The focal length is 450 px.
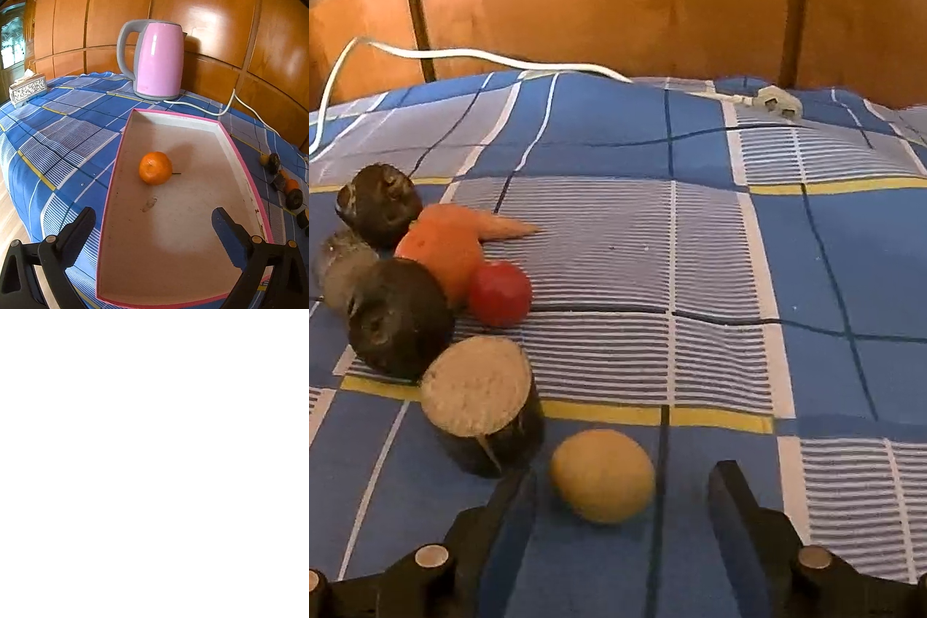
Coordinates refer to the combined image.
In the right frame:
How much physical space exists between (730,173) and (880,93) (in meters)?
0.30

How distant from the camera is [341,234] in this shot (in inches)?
6.97

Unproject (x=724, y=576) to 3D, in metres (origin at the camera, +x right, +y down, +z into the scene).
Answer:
(0.029, 0.072, 0.105)

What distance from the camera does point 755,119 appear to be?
0.26 metres

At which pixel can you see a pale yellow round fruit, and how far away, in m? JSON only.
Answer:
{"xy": [604, 474], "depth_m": 0.110}

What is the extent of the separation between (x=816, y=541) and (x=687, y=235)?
15.0 cm

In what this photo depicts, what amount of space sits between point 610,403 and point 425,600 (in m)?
0.10

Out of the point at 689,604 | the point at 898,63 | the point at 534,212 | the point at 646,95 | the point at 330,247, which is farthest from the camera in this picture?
the point at 898,63

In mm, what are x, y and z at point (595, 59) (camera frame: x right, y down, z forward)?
(-24, -260, 414)

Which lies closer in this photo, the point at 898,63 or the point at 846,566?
the point at 846,566

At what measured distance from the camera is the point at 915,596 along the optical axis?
0.06 metres

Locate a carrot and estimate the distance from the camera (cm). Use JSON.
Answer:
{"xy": [457, 243], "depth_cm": 17.0}

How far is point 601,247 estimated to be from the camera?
0.691ft

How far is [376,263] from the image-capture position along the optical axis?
5.84 inches

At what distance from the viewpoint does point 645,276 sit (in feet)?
0.64

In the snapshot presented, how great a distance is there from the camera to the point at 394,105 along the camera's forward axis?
1.263 ft

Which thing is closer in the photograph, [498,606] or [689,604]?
[498,606]

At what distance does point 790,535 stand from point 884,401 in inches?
3.85

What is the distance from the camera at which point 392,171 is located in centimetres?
21.2
